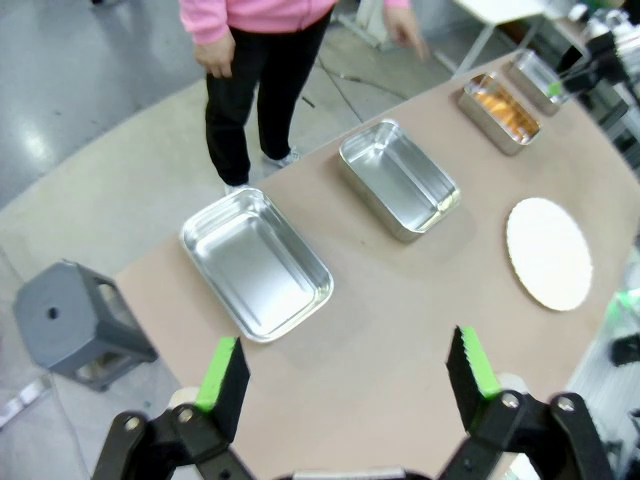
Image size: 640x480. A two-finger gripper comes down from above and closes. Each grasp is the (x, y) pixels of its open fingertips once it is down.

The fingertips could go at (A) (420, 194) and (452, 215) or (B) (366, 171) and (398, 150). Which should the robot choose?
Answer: A

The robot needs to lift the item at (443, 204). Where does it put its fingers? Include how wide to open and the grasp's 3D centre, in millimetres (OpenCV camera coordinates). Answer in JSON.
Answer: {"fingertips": [[419, 209], [443, 237]], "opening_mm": 58, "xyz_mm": [175, -34, 553]}

